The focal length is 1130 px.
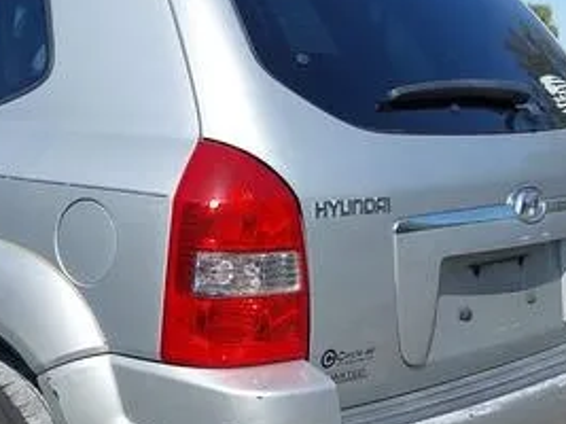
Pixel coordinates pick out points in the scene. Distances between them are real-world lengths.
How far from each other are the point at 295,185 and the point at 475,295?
65cm

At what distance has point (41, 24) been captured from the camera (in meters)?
2.70

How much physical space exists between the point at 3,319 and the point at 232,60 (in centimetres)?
77

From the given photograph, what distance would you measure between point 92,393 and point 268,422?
0.40m

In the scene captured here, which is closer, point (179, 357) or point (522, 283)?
point (179, 357)

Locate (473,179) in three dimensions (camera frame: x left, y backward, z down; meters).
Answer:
(-0.43, -2.67, -0.07)

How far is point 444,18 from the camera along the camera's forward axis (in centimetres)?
303

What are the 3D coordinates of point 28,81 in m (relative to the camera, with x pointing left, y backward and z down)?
(0.61, -2.68, -0.31)

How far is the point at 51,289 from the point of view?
2.42 metres

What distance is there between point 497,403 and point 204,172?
37.0 inches

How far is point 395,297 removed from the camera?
8.18 ft

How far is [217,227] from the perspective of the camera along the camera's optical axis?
2.25 m

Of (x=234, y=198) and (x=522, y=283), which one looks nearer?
(x=234, y=198)

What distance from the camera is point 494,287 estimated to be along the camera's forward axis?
110 inches

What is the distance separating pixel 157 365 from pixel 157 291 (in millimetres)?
154

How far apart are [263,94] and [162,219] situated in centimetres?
35

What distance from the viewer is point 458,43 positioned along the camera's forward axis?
2.99m

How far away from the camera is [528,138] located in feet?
9.57

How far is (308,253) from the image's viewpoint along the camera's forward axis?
91.3 inches

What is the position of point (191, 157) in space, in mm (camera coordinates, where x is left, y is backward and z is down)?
(186, -2298, -110)
